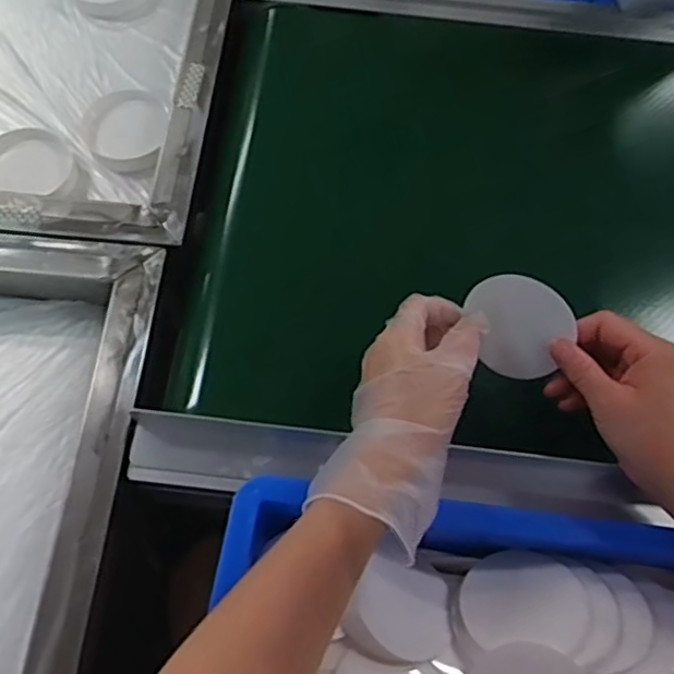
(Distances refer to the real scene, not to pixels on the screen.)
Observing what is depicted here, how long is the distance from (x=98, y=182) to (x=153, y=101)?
0.091m

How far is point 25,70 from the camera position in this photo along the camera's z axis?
0.621 meters

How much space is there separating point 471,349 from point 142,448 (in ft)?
0.733

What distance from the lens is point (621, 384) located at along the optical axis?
15.58 inches

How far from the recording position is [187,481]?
0.438 meters

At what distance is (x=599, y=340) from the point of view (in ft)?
1.369

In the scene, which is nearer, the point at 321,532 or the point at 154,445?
the point at 321,532

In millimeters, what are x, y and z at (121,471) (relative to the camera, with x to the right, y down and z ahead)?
(-140, 87, 437)

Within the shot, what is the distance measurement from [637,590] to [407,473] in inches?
7.07

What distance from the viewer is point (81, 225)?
51.0cm

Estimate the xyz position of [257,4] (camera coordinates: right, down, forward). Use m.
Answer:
(-0.074, -0.310, 0.628)

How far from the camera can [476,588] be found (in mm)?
413

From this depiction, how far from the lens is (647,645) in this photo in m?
0.389

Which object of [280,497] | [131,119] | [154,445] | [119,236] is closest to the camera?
[280,497]

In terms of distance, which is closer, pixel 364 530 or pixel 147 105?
pixel 364 530

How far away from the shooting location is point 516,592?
16.11 inches

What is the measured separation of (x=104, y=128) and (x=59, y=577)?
1.226ft

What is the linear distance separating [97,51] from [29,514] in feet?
1.399

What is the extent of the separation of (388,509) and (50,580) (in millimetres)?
217

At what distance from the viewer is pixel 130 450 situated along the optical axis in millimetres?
443

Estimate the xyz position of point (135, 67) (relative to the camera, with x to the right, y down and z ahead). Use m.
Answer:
(-0.186, -0.250, 0.623)

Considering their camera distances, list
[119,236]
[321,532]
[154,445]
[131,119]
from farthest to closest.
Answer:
[131,119] > [119,236] > [154,445] > [321,532]

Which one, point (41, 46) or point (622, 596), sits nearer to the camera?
point (622, 596)
